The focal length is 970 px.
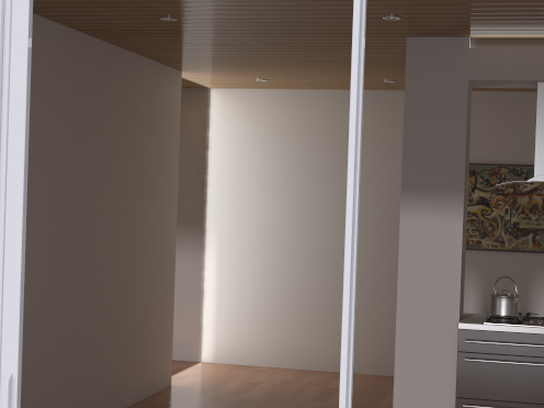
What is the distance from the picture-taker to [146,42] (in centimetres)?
686

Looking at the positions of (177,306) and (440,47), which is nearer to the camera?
(440,47)

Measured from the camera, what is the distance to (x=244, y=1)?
17.4 feet

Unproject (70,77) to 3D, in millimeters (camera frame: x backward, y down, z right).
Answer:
(-6425, -826, -1310)

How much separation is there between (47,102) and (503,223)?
14.9 feet

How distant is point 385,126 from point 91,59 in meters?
3.37

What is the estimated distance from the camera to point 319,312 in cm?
932

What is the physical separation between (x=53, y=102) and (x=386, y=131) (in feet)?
12.6

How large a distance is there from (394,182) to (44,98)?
13.1 feet

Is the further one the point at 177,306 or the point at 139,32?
the point at 177,306

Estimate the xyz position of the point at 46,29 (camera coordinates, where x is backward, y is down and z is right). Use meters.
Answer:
(-6.09, -1.08, -1.39)

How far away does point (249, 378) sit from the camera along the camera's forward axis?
8.81 meters

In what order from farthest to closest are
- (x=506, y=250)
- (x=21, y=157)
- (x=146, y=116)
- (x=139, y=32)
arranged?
(x=506, y=250), (x=146, y=116), (x=139, y=32), (x=21, y=157)

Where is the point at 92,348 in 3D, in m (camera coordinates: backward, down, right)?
(-6.88, 1.01, -1.26)

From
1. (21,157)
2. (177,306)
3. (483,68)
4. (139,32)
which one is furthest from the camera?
(177,306)

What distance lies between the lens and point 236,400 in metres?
7.84

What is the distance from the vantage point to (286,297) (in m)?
9.41

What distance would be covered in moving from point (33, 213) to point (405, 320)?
2413 mm

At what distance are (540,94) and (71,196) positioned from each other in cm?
310

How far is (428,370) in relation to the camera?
6140mm

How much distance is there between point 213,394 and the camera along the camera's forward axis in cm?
808

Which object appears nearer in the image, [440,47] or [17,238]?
[17,238]

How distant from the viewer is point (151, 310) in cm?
793
